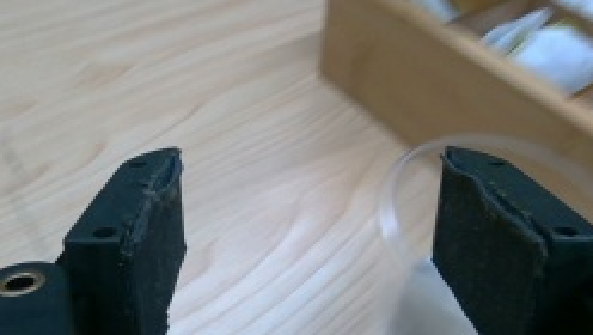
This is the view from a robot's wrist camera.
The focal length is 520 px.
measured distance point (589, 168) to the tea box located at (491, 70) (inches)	2.3
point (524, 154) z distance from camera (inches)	9.5
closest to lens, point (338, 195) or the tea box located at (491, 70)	tea box located at (491, 70)
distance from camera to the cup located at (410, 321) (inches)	8.9
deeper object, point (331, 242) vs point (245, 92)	point (245, 92)
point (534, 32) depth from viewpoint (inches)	10.6
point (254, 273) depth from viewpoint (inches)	9.4
